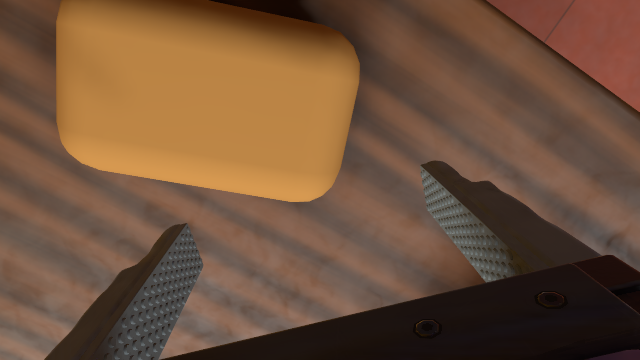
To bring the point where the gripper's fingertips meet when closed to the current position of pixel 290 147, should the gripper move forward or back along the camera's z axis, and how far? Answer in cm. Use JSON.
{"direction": "forward", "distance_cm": 9.5}

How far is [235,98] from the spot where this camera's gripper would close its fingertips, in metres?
0.12

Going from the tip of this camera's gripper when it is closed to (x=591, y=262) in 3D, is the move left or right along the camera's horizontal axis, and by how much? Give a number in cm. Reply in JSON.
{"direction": "right", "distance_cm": 6.4}

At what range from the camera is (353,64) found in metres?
0.28

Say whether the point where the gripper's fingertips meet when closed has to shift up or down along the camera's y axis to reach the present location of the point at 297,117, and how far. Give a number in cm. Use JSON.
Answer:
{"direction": "up", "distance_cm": 6.1}

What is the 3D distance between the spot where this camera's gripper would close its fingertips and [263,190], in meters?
0.12

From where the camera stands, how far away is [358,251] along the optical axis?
408 mm

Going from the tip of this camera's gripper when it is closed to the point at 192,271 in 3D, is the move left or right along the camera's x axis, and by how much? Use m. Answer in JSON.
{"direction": "left", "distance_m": 0.051}

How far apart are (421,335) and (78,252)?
42.5 cm

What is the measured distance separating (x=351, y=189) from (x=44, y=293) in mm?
338

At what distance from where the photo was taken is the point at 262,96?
0.27m

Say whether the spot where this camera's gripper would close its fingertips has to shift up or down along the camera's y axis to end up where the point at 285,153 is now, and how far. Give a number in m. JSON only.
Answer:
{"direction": "up", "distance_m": 0.036}

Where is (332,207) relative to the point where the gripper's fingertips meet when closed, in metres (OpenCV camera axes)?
(0.018, 0.010, 0.207)

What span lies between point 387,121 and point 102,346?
0.31m

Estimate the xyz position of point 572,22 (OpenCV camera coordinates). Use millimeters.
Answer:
(720, -449, 1112)

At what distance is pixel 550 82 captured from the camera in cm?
36.4

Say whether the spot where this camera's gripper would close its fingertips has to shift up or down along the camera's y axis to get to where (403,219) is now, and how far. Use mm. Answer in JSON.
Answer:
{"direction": "down", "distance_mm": 23}

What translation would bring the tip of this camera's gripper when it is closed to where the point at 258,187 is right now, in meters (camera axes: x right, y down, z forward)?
(-0.041, -0.012, 0.111)

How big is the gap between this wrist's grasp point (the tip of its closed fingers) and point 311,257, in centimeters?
23.2

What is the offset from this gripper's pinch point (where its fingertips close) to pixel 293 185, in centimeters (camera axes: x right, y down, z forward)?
(-1.4, -1.3, 10.7)
